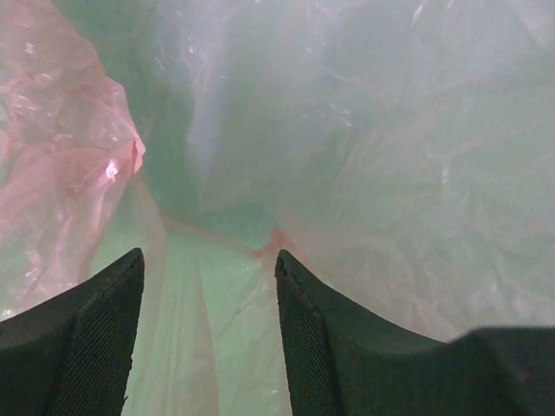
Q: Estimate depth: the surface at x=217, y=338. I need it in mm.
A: 156 millimetres.
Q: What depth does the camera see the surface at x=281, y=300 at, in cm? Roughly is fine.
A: 13 centimetres.
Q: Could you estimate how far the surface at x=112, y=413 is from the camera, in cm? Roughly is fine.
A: 10 centimetres.
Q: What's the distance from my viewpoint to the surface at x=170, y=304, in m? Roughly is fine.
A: 0.15 metres.
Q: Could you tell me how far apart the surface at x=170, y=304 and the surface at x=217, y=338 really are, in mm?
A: 22 millimetres.
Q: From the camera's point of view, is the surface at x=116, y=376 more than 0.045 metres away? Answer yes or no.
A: Yes.
